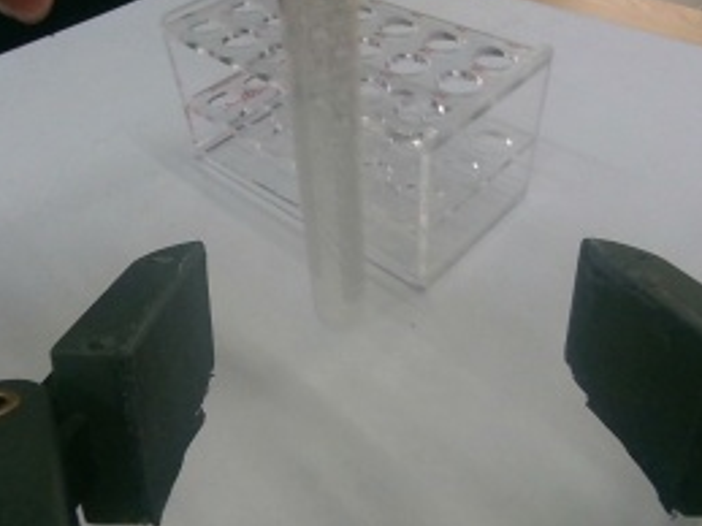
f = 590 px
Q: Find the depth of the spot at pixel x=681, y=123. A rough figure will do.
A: 32 centimeters
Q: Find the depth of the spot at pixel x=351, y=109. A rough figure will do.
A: 13 centimeters
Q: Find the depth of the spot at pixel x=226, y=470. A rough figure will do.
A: 19 centimeters
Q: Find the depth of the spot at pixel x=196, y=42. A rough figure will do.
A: 26 centimeters
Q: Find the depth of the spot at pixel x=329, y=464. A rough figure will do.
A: 19 centimeters
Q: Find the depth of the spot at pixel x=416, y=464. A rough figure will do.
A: 19 centimeters
